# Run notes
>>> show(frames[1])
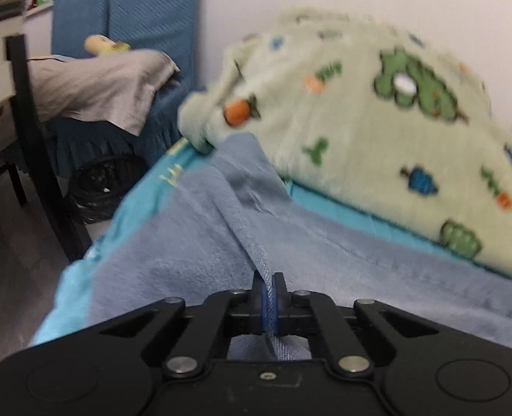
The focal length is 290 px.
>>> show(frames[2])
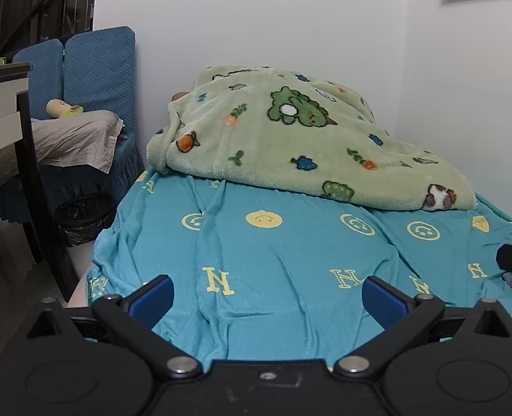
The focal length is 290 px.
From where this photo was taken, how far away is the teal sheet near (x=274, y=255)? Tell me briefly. It's 17.2 in away.
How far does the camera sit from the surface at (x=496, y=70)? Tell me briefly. It's roughly 24.1 in from the lens.
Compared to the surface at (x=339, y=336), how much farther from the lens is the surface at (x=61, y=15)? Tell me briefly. It's 27.2 in deeper.
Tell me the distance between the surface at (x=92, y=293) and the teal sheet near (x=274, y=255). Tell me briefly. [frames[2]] Just about 10.5 in.
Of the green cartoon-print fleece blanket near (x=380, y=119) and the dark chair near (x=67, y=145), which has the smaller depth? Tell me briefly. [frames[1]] The green cartoon-print fleece blanket, it seems.
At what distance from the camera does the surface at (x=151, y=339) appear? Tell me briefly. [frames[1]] Depth: 2.7 in.
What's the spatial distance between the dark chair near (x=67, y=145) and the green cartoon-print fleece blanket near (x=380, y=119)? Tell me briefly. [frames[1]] I'd say 31.0 in.
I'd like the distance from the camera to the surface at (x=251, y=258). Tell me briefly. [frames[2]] Roughly 16.8 in from the viewpoint.
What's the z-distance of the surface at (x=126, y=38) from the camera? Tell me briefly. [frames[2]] 38.2 in or so.
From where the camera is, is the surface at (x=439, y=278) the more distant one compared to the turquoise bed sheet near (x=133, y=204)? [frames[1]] No
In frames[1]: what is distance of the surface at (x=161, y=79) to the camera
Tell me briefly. Roughly 27.3 in.
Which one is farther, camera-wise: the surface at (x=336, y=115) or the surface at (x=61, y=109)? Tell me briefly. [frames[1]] It would be the surface at (x=61, y=109).
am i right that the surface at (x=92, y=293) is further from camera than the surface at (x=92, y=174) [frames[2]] No
